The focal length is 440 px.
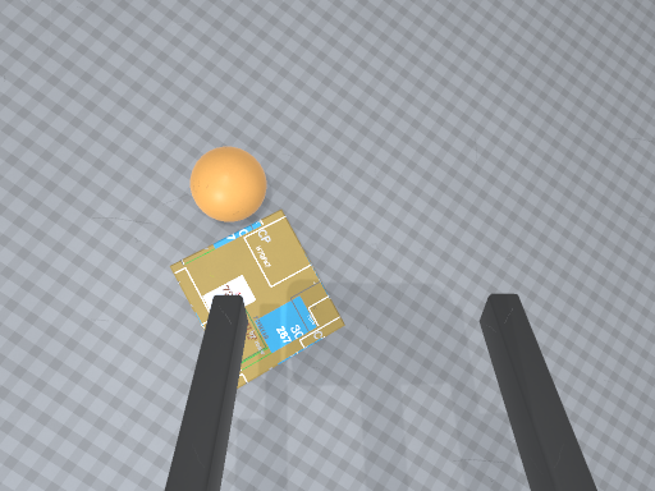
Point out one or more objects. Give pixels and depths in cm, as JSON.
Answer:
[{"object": "box", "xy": [266, 289], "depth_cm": 22.5}, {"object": "ball", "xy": [228, 184], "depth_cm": 21.6}]

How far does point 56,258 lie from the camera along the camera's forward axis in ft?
0.770

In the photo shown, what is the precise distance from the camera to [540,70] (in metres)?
0.300

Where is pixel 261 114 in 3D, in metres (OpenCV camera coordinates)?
(-0.040, -0.079, 0.264)

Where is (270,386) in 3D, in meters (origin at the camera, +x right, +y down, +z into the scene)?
(-0.032, 0.078, 0.244)

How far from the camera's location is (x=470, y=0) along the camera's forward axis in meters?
0.299

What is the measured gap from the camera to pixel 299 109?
0.268 metres

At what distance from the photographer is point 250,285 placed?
8.81 inches

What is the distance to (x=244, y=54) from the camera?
26.7cm

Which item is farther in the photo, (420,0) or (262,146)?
(420,0)

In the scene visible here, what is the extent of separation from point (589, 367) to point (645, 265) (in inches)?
3.20

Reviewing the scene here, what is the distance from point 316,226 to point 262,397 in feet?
0.330

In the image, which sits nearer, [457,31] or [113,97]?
[113,97]

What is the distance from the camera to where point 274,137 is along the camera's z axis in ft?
0.864

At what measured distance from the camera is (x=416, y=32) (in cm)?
28.9

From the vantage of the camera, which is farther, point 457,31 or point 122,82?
point 457,31

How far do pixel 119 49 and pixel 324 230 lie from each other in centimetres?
15.9

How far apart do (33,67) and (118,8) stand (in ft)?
0.192
